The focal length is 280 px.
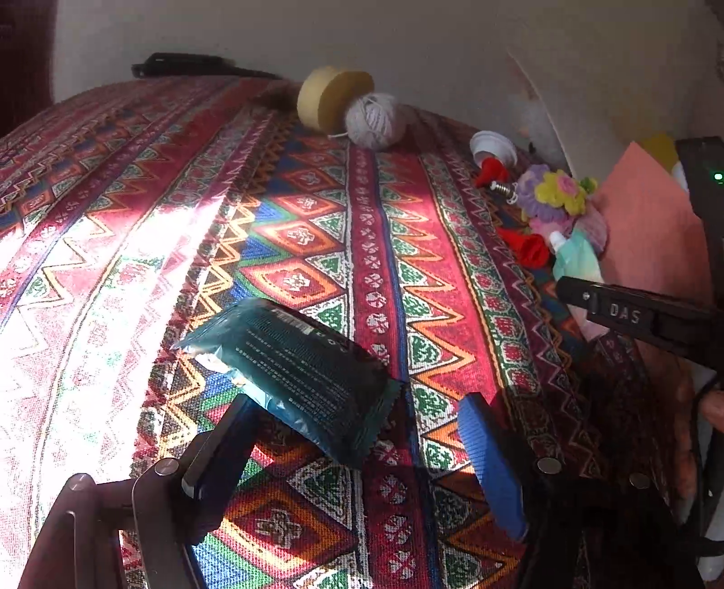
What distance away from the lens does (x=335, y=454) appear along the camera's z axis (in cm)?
8.6

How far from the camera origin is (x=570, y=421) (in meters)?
0.12

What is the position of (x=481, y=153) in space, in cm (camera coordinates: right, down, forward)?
(16.3, -19.8, 31.8)

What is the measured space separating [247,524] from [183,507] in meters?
0.03

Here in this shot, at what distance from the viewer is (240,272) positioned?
0.435 ft

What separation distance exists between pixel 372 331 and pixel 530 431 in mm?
94

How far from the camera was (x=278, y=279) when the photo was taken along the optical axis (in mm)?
136

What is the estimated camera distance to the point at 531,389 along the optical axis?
0.13 m

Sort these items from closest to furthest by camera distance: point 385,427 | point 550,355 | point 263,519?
point 263,519, point 385,427, point 550,355

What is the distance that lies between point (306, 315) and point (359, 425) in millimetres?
54

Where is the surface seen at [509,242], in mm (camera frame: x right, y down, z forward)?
(133, -53, 224)

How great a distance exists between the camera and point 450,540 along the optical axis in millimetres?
73

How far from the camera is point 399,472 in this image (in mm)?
90

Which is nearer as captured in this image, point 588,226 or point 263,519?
point 263,519

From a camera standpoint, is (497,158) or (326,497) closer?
(326,497)

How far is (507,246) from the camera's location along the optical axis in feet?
0.73

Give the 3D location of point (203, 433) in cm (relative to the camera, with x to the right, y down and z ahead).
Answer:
(-4.9, 4.1, 7.3)

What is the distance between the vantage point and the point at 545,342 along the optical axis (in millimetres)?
156

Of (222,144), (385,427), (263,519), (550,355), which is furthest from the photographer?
(222,144)

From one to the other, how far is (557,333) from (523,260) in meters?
0.07

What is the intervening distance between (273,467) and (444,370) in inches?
3.29

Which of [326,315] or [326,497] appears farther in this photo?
[326,315]

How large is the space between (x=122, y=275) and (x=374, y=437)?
144 millimetres
